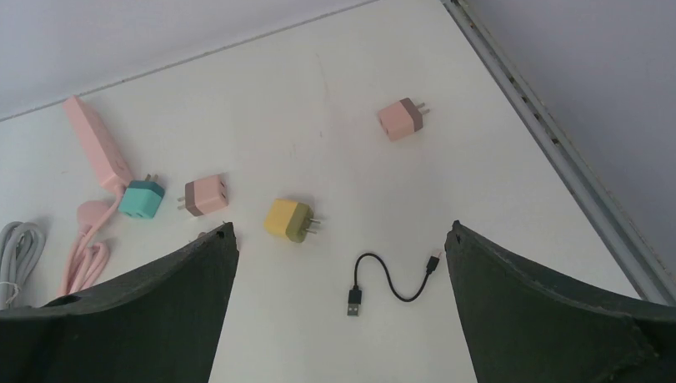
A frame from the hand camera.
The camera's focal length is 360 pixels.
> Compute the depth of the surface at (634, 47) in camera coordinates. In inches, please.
About 12.3 in.
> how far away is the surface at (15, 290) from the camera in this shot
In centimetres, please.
About 44.3 cm.
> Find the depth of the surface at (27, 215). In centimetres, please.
About 52.5 cm.
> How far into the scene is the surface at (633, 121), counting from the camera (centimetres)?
About 33.5 cm.
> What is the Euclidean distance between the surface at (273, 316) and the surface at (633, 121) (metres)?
About 0.406 m.
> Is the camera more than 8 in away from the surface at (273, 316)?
Yes.
